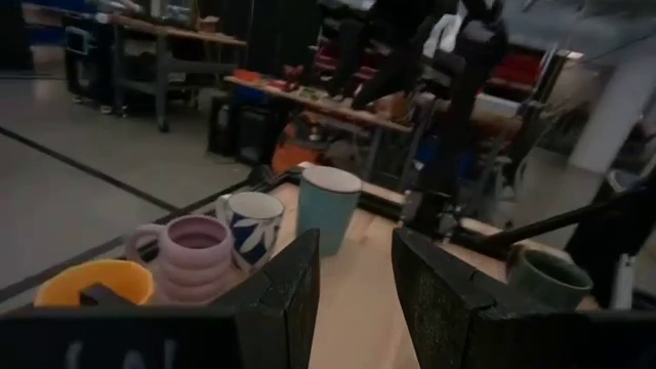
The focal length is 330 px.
(1) Assuming the pale teal mug seen at <331, 188> stays put, should the orange mug seen at <121, 275> be carried down or up in the picture to reach it? Answer in JSON.
Solution: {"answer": "up"}
(2) Tell me: right or left, which way does the orange mug seen at <121, 275> have to move to be centred across the width of the photo? Answer in JSON.
Solution: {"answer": "right"}
(3) right or left: gripper position relative to the lavender mug seen at <195, 239> in the photo? Answer in JSON.
Solution: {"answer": "right"}
(4) In the photo, compared with the orange mug seen at <121, 275>, is the white patterned mug seen at <249, 210> down or up? Answer in JSON.
Solution: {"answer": "up"}
(5) Would moving the gripper ahead by 10 centimetres leave its fingertips short of the white patterned mug seen at <249, 210>? Answer in JSON.
Solution: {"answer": true}
(6) To end up at the pale teal mug seen at <331, 188>, should the orange mug seen at <121, 275> be nudged left or right? Answer in JSON.
Solution: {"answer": "right"}
(7) From the camera's view, to reach the orange mug seen at <121, 275>, which way must the white patterned mug seen at <249, 210> travel horizontally? Answer in JSON.
Solution: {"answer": "left"}
